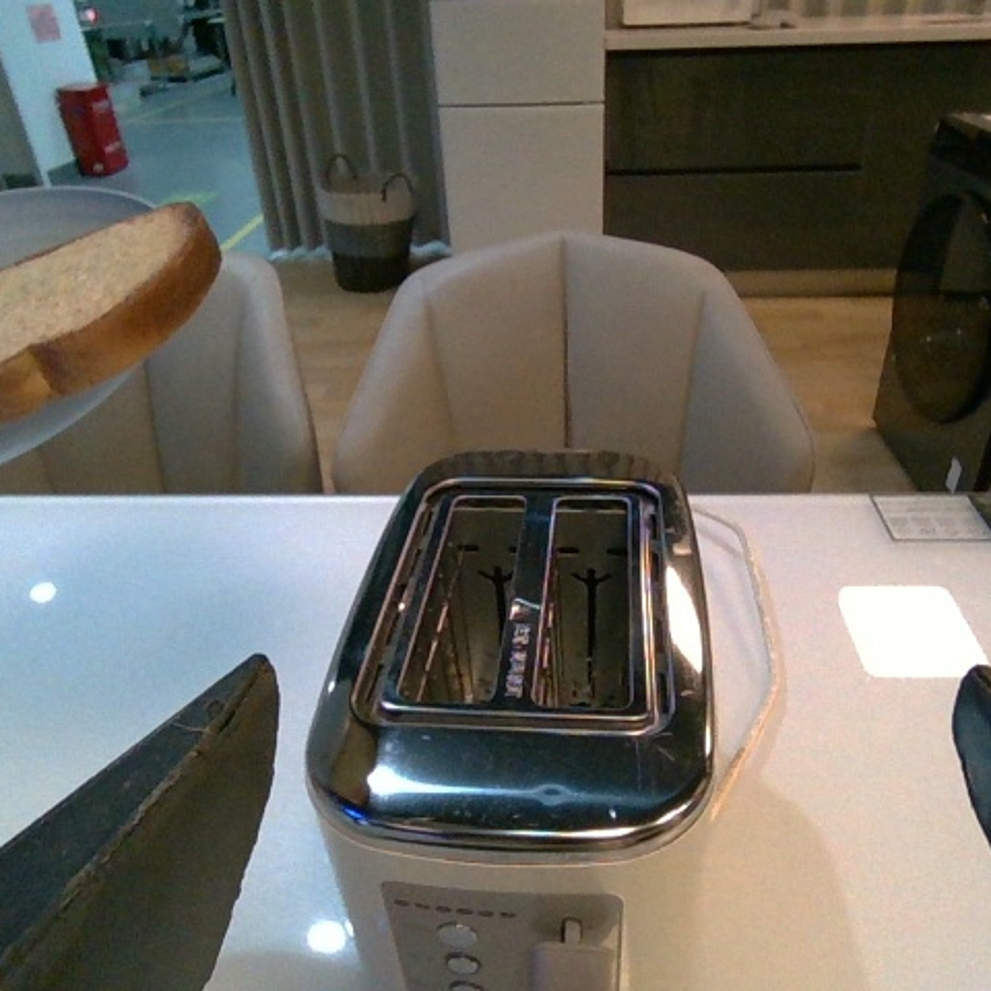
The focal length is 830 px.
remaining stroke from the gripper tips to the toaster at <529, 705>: 0.15 m
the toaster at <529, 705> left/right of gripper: Left
